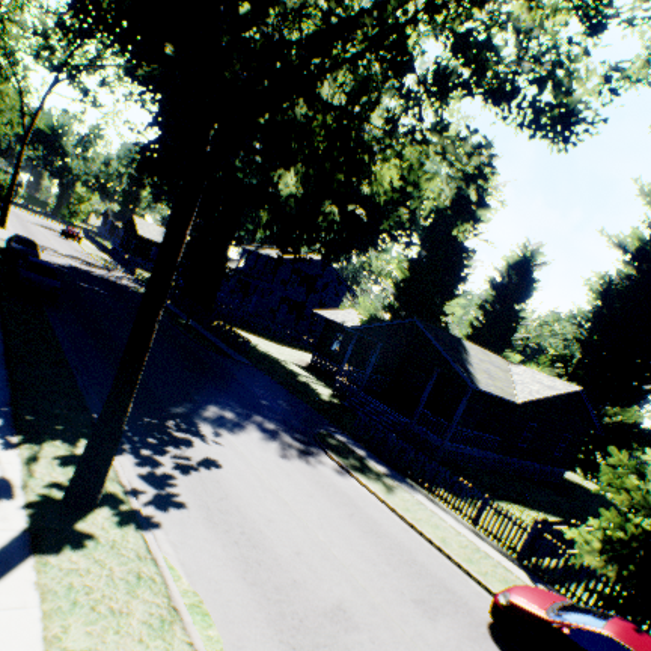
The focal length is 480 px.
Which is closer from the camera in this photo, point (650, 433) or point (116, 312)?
point (116, 312)

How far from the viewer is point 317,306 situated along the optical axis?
59514 mm

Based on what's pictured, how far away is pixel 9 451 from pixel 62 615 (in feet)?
15.6

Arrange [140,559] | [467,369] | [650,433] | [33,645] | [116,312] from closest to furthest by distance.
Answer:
[33,645] < [140,559] < [467,369] < [116,312] < [650,433]

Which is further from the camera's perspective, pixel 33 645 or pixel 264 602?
pixel 264 602

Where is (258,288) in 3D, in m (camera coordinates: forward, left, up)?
(57.34, 7.93, 4.14)

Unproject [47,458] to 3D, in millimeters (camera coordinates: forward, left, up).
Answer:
(9894, 5945, -2861)

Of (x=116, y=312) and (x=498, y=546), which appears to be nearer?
(x=498, y=546)

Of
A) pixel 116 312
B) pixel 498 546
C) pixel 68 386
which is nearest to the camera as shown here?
pixel 68 386

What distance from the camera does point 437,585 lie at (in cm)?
1158

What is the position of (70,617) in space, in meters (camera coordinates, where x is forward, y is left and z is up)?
(6.15, 3.52, -4.01)

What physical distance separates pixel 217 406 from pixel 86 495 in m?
10.5

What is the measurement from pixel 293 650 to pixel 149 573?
2702 mm

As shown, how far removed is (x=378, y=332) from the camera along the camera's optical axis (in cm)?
3165

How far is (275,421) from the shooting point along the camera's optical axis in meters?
20.2

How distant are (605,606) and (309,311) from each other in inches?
1902

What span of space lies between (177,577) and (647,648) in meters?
9.12

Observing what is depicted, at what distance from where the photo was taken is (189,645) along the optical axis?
6.47 meters

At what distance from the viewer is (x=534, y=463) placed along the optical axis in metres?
31.4

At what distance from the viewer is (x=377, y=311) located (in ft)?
136

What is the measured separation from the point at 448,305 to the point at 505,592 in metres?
31.7

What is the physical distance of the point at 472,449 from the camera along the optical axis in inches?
1058

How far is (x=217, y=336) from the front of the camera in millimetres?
36082
